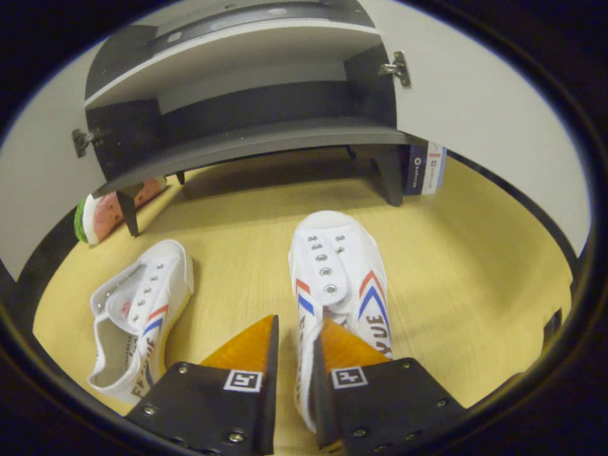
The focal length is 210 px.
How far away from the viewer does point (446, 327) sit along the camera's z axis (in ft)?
0.424

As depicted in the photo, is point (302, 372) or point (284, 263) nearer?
point (302, 372)

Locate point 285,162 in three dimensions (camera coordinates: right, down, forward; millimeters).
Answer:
(-45, -186, 484)

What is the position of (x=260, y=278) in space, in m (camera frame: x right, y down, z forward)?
(-0.044, 0.059, 0.202)

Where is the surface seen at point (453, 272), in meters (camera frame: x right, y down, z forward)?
(0.167, 0.053, 0.176)

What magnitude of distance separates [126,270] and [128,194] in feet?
0.613

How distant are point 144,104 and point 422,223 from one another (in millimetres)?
623

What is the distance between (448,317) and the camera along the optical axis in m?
0.137

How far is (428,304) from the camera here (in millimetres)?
153

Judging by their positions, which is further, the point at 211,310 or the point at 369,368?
the point at 211,310

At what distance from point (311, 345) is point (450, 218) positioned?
280 mm

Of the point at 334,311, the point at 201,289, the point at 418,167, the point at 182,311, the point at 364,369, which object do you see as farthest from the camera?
the point at 418,167

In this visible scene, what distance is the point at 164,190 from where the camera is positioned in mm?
461

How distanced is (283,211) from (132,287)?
23.0cm

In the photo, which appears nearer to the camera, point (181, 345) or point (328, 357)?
point (328, 357)

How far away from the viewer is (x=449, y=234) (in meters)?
0.223

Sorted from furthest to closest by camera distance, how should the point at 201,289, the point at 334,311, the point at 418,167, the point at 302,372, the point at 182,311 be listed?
the point at 418,167 > the point at 201,289 > the point at 182,311 > the point at 334,311 > the point at 302,372

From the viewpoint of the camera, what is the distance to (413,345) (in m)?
0.124

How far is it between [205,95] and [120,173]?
0.289 m

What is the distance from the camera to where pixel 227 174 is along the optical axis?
0.469m

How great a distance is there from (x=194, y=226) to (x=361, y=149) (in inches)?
11.14

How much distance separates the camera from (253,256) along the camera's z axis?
0.230 metres

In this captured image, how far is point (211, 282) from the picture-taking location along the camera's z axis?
20.0cm
